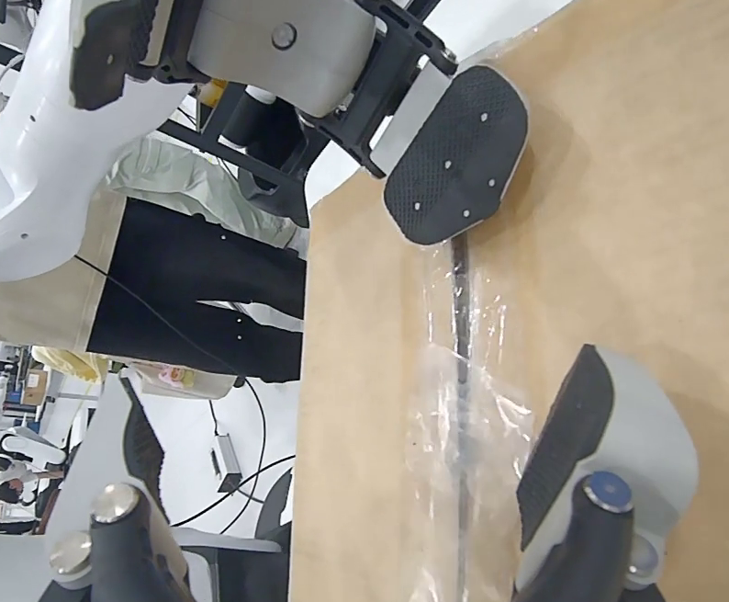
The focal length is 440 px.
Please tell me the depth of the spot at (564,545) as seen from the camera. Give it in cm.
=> I'd estimate 6.3 cm.
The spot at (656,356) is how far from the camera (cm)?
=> It's roughly 11.7 cm from the lens.
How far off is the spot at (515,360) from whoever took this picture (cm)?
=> About 15.0 cm from the camera.
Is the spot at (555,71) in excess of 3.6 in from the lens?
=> yes
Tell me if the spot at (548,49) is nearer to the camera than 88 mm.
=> no
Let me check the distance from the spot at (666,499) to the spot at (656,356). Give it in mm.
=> Roughly 62 mm.
